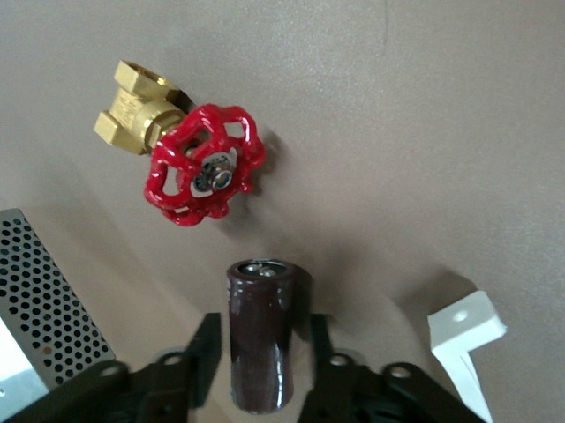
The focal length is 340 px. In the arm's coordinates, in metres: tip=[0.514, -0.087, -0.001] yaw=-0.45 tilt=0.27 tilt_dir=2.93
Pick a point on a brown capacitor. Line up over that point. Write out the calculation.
Brown capacitor: pixel (259, 284)
Spot straight below the gripper: (263, 344)
Offset right in the image ≈ 0.007 m
Offset up in the image ≈ 0.039 m
Image right, in the arm's axes = (cos(yaw), sin(yaw)) = (cos(-0.45), sin(-0.45)) = (0.900, -0.435)
Image up, in the arm's axes = (-sin(yaw), cos(yaw)) = (0.435, 0.900)
Move = offset right × image right + offset up × image up = 0.007 × (0.900, -0.435) + 0.039 × (0.435, 0.900) = (0.023, 0.032) m
Goal = tip + move = (0.514, -0.087) + (0.023, 0.032) = (0.537, -0.055) m
Distance to move = √(0.023² + 0.032²) = 0.039 m
Lined up already (within 0.02 m)? 0.039 ≥ 0.02, so no
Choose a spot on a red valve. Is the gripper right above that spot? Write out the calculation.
Red valve: pixel (214, 166)
Spot straight below the gripper: (263, 344)
Offset right in the image ≈ -0.007 m
Offset up in the image ≈ 0.086 m
Image right, in the arm's axes = (cos(yaw), sin(yaw)) = (cos(-0.45), sin(-0.45)) = (0.900, -0.435)
Image up, in the arm's axes = (-sin(yaw), cos(yaw)) = (0.435, 0.900)
Move = offset right × image right + offset up × image up = -0.007 × (0.900, -0.435) + 0.086 × (0.435, 0.900) = (0.031, 0.080) m
Goal = tip + move = (0.514, -0.087) + (0.031, 0.080) = (0.545, -0.007) m
Distance to move = √(0.031² + 0.080²) = 0.086 m
Lined up (within 0.02 m)? 0.086 ≥ 0.02, so no
